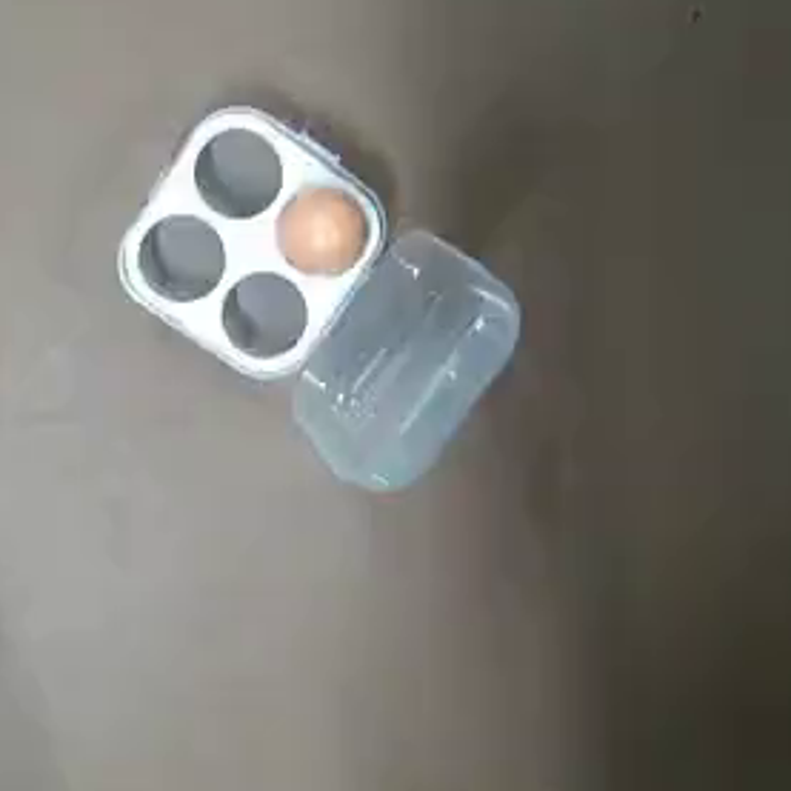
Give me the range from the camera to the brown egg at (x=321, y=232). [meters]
The depth is 0.490 meters.
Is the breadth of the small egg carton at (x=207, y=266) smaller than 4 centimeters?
Nope.
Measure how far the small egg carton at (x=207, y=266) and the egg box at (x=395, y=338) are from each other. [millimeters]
Roughly 102 millimeters in a straight line.
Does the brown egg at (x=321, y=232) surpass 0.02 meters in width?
Yep.
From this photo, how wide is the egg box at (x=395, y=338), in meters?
0.098 meters
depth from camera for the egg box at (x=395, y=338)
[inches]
Depth: 19.4 inches.
